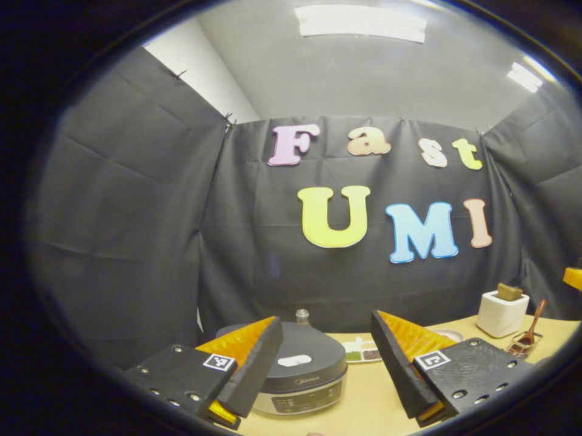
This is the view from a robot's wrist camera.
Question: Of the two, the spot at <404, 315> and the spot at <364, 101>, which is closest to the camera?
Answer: The spot at <404, 315> is closer.

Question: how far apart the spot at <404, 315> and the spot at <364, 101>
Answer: I'd say 284.9cm.

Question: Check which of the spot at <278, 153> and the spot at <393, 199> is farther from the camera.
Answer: The spot at <278, 153> sits farther back.

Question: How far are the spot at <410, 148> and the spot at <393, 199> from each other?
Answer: About 39.7cm apart.

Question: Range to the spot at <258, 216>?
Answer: I'd estimate 97.3cm.

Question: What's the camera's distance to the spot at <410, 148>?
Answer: Roughly 89.1cm.

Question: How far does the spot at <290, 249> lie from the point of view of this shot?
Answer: It's about 89.4cm away.

